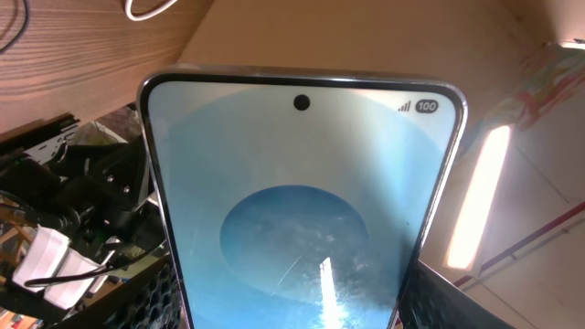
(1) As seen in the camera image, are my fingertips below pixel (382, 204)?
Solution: yes
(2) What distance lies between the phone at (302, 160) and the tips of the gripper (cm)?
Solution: 4.2 cm
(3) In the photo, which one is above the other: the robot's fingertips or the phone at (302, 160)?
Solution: the phone at (302, 160)
